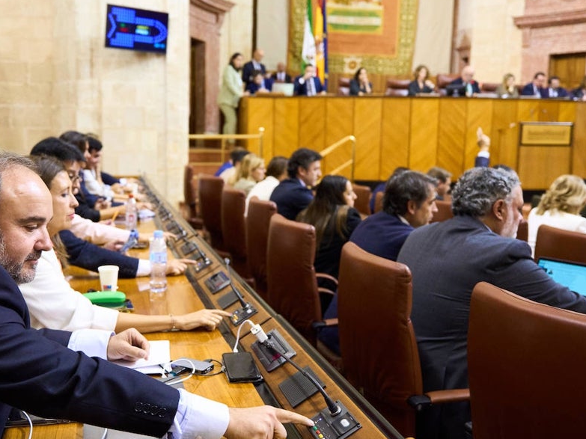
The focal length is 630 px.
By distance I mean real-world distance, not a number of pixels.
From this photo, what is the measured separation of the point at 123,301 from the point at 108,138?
579cm

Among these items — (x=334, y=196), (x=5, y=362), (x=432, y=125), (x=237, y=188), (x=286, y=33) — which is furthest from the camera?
(x=286, y=33)

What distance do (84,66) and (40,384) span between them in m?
6.88

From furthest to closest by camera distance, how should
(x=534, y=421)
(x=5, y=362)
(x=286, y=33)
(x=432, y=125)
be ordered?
(x=286, y=33)
(x=432, y=125)
(x=534, y=421)
(x=5, y=362)

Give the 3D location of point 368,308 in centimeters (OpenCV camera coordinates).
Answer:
(24, 28, 202)

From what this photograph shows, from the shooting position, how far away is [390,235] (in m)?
2.91

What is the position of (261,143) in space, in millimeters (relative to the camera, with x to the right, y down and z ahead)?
(-465, -1106, 9153)

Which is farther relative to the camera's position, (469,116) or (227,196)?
(469,116)

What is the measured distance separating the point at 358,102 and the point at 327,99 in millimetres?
458

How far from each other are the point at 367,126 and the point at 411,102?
732 mm

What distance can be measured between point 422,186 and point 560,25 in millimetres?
11070

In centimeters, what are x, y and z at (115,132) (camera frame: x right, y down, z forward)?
(-218, -107, 754)

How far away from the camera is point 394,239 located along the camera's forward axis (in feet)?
9.49

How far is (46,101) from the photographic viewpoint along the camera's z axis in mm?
7561

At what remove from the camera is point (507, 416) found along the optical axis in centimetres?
151

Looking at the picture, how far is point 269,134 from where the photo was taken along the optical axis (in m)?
9.31

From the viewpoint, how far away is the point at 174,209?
454cm

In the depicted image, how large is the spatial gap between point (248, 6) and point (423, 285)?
10848 mm

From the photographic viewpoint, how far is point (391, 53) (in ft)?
45.0

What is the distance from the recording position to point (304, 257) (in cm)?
280

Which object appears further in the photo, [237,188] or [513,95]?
[513,95]

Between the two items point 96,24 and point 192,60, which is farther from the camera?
point 192,60

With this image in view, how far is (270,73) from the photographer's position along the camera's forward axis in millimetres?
11767
